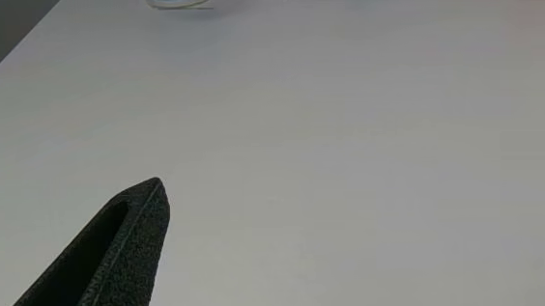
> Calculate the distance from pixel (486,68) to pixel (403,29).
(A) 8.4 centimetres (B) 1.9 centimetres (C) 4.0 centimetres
A
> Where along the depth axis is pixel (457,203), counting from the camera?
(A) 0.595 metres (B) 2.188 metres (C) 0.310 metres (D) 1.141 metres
C
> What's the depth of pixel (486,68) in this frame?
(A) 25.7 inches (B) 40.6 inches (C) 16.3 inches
C
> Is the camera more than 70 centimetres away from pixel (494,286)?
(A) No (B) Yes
A
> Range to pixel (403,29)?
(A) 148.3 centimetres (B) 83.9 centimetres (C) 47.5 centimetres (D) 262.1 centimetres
C
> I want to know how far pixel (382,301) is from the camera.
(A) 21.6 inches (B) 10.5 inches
B
